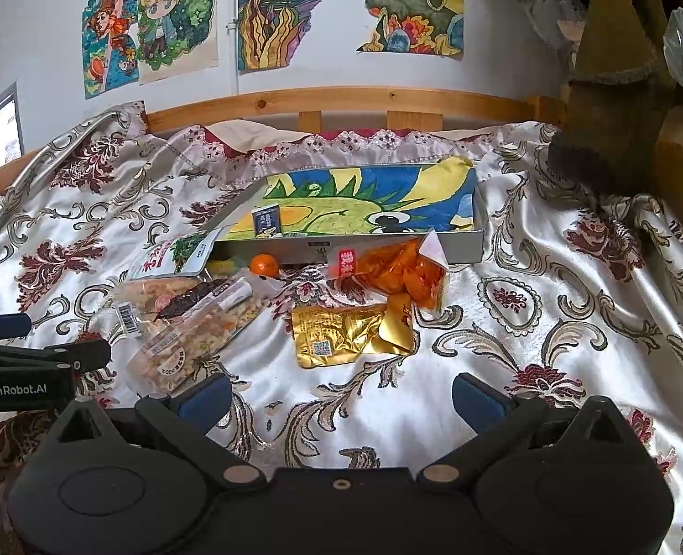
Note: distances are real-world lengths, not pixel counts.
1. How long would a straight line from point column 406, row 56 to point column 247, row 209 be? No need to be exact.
About 50 centimetres.
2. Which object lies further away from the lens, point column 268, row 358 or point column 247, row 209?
I'd go with point column 247, row 209.
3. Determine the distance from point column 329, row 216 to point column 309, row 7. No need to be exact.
approx 56 centimetres
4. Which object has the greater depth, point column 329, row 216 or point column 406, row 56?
Point column 406, row 56 is the more distant one.
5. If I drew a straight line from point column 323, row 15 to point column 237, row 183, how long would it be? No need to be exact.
roughly 45 centimetres
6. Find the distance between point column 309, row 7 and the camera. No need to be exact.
The depth is 61 centimetres.
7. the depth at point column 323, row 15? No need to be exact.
It's roughly 61 centimetres from the lens.
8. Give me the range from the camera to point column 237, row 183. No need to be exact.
Looks like 68 centimetres.
